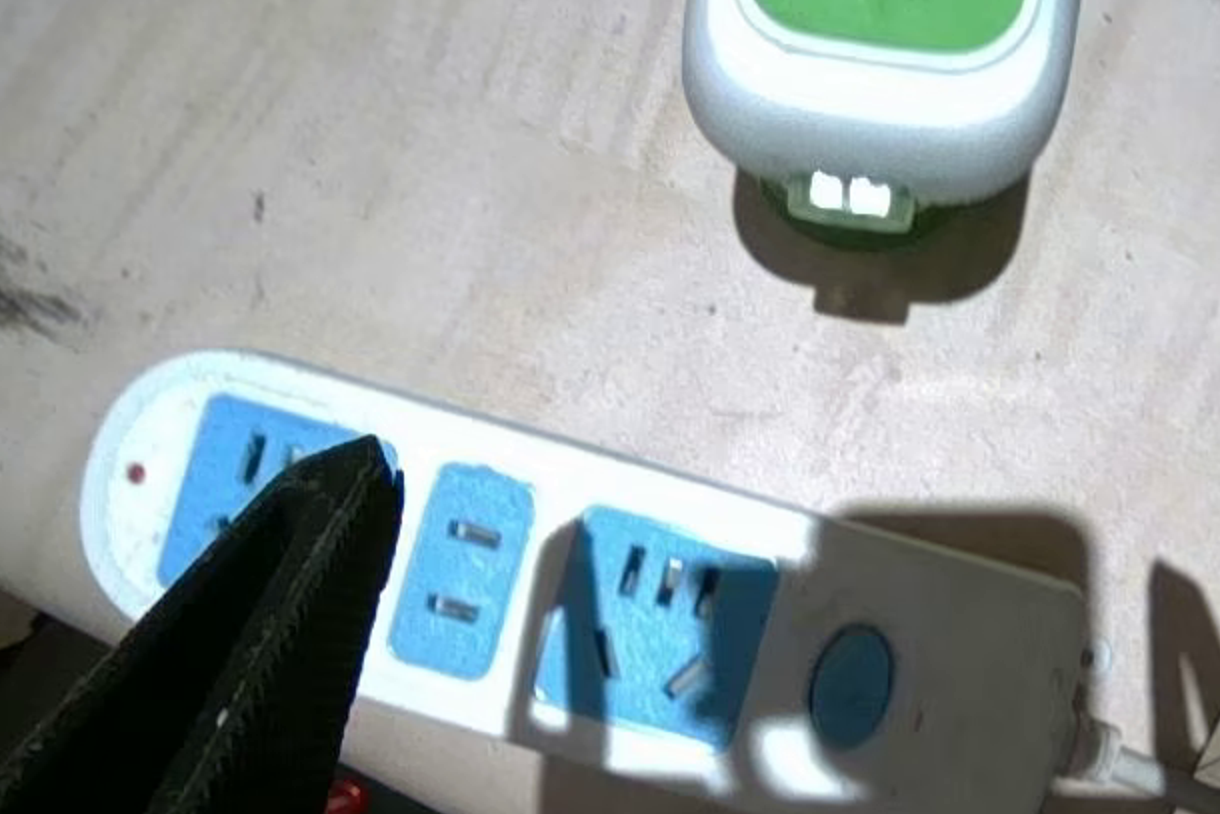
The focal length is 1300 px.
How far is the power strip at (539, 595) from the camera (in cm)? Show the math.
True span ≈ 16.8 cm
Opposite edges: (86, 466), (1071, 747)
Apparent span = √((1071 - 86)² + (747 - 466)²) = 1024 px
Depth = focal length × true span / apparent span = 1300 × 16.8 / 1024 = 21.3 cm
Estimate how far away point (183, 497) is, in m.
0.213
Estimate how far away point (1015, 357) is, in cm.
23.3
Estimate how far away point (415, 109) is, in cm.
24.2
